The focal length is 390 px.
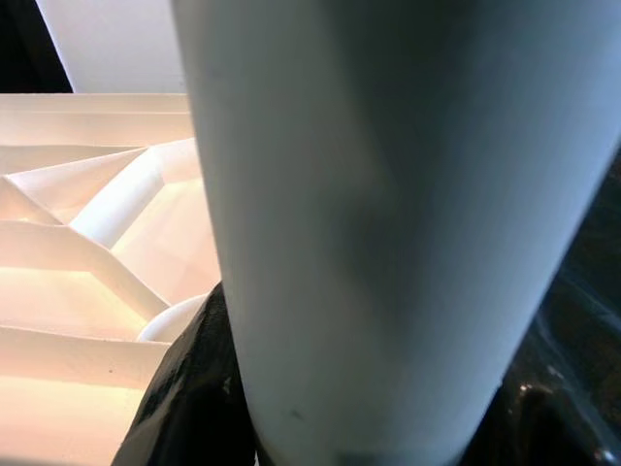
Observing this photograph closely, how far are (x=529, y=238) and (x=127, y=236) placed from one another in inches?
8.40

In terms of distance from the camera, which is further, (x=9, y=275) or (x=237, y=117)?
(x=9, y=275)

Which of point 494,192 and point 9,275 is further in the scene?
point 9,275

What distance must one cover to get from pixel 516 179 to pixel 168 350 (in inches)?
2.27

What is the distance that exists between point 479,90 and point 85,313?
0.182 meters

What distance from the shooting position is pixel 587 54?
0.134 ft

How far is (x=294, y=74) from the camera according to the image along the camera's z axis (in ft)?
0.137

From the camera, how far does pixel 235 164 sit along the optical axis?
0.051 metres

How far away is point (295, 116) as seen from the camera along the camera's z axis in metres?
0.043

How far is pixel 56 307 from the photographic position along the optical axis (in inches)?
6.86

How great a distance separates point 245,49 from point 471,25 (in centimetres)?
2.3

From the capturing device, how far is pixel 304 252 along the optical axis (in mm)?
51

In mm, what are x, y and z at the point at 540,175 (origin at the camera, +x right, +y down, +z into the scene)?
(27, -6, 47)

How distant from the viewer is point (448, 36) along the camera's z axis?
0.038 m

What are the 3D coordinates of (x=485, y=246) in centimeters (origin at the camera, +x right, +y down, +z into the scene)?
(2.2, 0.2, 4.9)

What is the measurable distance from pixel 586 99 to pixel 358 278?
0.108 feet

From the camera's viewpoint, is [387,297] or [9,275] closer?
[387,297]

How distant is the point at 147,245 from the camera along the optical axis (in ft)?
0.698

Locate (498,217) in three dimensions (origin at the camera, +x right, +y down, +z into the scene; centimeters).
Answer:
(2.3, -0.1, 4.7)

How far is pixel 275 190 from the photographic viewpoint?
49 millimetres
